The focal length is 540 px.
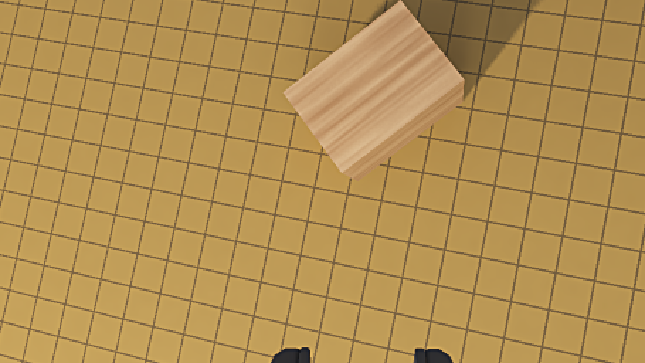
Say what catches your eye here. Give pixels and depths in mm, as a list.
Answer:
- block [377, 92]: 174 mm

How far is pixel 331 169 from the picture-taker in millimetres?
207

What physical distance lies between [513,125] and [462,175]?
0.026 m

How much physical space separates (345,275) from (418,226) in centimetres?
3.3

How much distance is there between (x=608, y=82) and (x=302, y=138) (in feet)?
0.373

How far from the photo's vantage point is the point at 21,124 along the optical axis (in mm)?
241

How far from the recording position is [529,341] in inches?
7.24

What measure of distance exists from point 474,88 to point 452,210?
0.150 feet

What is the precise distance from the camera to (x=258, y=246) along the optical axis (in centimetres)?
21.1

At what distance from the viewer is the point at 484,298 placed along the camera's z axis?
0.189 metres

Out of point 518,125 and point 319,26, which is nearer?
point 518,125

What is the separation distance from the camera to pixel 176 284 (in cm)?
21.8

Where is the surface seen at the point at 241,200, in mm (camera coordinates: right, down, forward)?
(-31, 8, 214)

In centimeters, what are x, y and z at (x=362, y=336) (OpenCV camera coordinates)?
(1.5, 5.7, 19.8)

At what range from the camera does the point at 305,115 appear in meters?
0.179

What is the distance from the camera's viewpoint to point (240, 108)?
0.218 meters
